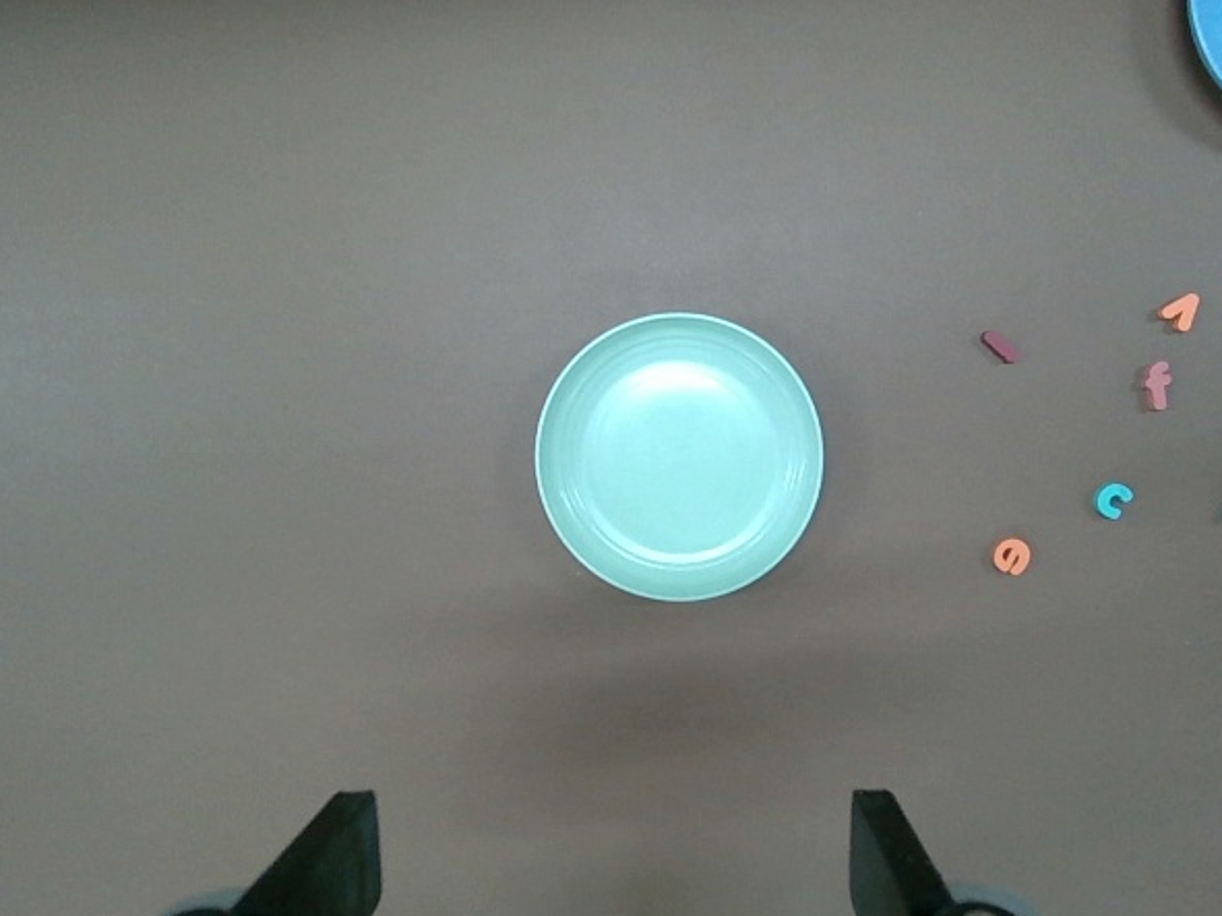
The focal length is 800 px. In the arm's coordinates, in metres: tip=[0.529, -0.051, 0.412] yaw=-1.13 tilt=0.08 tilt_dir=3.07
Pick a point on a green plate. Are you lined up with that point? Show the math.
Green plate: at (677, 460)
Going straight down, the gripper lands at: (677, 499)
Gap right in the picture ≈ 0.000 m
Gap up in the picture ≈ 0.028 m
Picture right, in the arm's axes = (cos(yaw), sin(yaw)) = (cos(-1.13), sin(-1.13)) = (0.427, -0.904)
Picture up, in the arm's axes = (-sin(yaw), cos(yaw)) = (0.904, 0.427)
Move = gap right × picture right + gap up × picture up = 0.000 × (0.427, -0.904) + 0.028 × (0.904, 0.427) = (0.025, 0.012) m
Goal = tip + move = (0.529, -0.051) + (0.025, 0.012) = (0.554, -0.039) m
Length of the move = √(0.025² + 0.012²) = 0.028 m
Lined up (within 0.02 m)? 0.028 ≥ 0.02, so no
